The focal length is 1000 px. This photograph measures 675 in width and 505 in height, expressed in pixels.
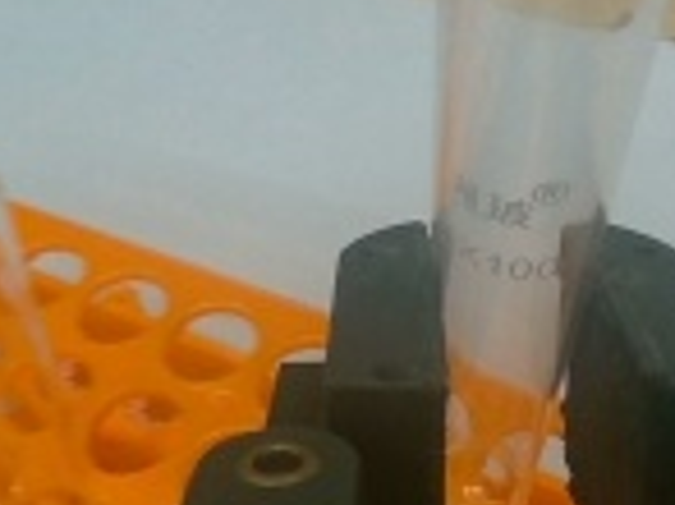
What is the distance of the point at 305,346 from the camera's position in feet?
0.622

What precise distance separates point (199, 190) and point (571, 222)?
0.238 m

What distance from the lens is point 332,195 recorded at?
0.971 ft

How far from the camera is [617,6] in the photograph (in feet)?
0.207

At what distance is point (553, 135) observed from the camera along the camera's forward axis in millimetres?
70

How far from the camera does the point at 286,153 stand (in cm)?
31.4

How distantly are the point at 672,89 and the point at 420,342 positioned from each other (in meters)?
0.254

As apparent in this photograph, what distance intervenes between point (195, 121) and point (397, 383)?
0.267 meters

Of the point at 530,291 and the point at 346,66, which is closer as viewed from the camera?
the point at 530,291

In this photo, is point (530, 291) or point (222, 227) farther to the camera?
point (222, 227)

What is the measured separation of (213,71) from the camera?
0.355m

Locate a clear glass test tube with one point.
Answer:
(553,117)

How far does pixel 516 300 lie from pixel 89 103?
0.290m

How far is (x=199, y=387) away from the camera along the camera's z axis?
0.185m

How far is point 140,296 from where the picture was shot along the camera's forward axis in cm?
21.0

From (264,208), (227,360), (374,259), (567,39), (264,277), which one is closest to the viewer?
(567,39)

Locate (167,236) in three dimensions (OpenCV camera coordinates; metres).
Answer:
(-0.048, -0.004, 0.293)

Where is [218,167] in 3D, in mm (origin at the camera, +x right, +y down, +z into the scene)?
(-36, -26, 314)
